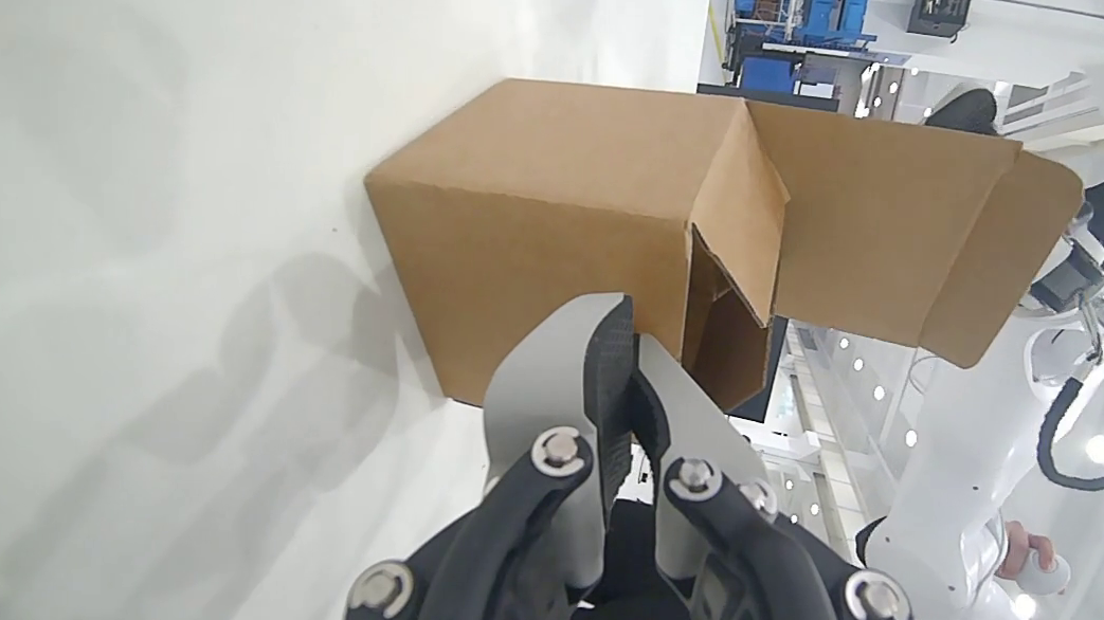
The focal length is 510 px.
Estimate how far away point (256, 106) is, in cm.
8.9
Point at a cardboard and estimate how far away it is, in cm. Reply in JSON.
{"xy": [729, 214], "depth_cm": 12.5}
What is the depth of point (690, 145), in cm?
12.9
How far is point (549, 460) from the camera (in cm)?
8.4
